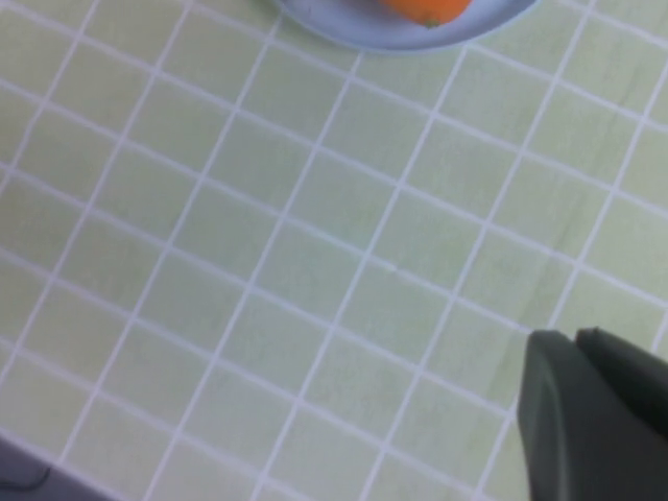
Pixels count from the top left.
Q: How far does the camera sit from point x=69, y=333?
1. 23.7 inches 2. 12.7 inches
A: 2.
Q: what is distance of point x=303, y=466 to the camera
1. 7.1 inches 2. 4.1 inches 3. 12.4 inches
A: 3.
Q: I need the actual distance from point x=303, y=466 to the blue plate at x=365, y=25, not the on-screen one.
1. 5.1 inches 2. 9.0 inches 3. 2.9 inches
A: 2.
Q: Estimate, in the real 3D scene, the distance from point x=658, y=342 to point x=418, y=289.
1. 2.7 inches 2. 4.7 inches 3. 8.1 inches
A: 2.
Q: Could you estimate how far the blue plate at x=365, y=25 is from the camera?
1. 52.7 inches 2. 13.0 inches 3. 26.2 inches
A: 2.
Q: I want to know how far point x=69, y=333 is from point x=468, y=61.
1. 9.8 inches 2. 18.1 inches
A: 1.
